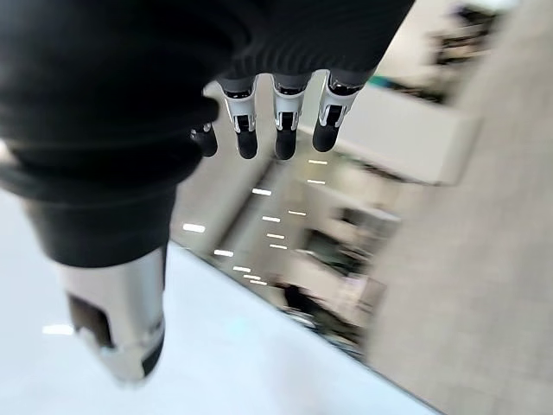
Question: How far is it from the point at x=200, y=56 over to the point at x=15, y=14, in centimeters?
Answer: Approximately 2.8 centimeters.

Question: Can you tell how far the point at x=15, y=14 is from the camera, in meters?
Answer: Approximately 0.040 meters.

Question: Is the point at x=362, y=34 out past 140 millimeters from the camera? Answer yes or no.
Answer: No.

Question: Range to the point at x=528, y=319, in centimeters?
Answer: Approximately 104.3 centimeters.

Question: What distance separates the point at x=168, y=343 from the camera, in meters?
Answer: Approximately 0.598 meters.

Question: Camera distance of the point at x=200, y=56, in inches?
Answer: Approximately 1.9 inches.

